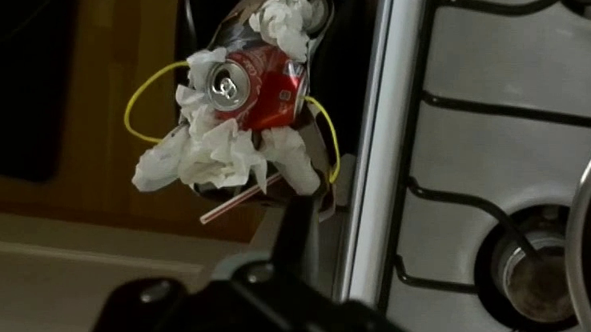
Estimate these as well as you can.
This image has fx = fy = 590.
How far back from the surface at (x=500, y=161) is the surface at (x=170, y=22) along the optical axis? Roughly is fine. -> 0.9 m
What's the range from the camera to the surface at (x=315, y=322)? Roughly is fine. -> 0.1 m
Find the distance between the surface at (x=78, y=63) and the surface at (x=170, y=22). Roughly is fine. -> 0.2 m
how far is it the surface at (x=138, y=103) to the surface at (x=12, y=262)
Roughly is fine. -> 0.4 m
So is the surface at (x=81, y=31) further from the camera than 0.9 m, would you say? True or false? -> true
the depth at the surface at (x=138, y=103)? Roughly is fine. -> 1.4 m
